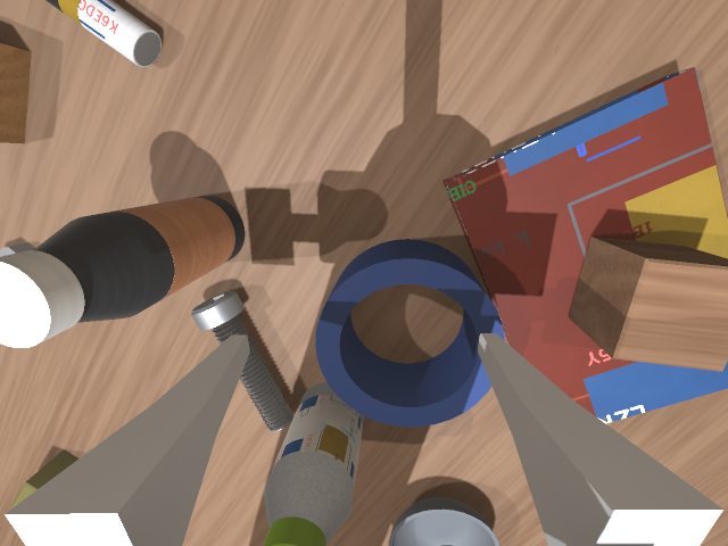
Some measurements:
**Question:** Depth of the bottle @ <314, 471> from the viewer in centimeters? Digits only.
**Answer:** 19.2

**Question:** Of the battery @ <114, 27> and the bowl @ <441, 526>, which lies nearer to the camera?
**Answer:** battery

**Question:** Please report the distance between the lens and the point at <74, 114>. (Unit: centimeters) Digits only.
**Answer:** 22.6

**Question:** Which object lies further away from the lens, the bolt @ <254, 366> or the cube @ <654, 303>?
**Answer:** bolt

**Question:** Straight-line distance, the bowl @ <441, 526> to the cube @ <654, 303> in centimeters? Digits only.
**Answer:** 24.3

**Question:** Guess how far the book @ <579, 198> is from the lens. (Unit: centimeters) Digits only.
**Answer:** 19.3

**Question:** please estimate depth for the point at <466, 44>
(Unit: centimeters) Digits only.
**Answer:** 19.5

